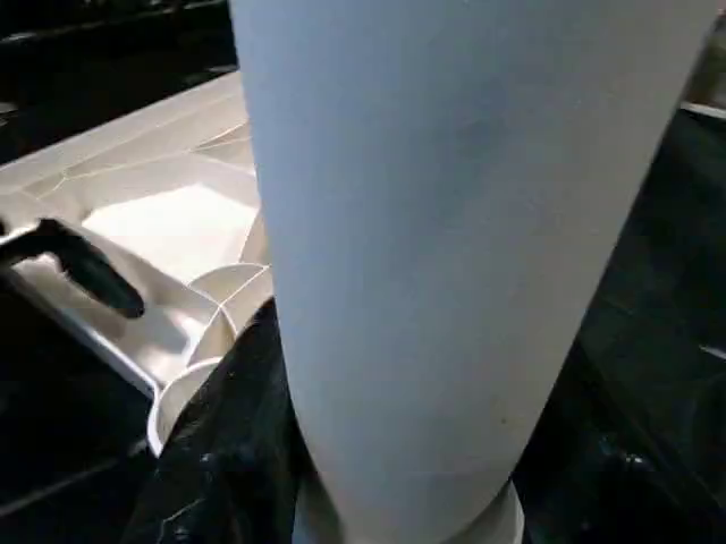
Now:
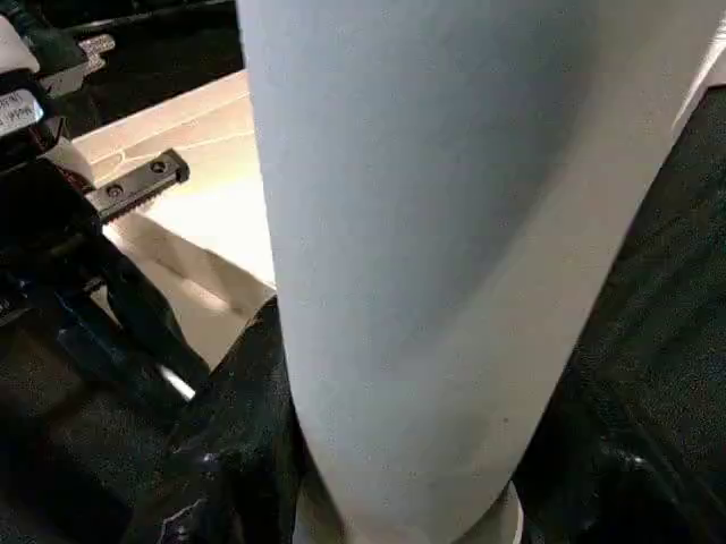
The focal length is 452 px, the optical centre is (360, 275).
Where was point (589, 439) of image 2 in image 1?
on the gripper
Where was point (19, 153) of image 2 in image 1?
out of view
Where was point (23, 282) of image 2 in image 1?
out of view
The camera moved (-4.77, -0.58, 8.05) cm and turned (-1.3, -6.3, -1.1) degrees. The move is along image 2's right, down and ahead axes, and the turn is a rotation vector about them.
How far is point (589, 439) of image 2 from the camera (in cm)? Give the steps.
In image 1: it moves with the camera, so can't triangulate
Depth by eye ≈ 6.5 cm
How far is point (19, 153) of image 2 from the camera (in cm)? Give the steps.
In image 1: out of view, so can't triangulate
Depth by eye ≈ 17.8 cm
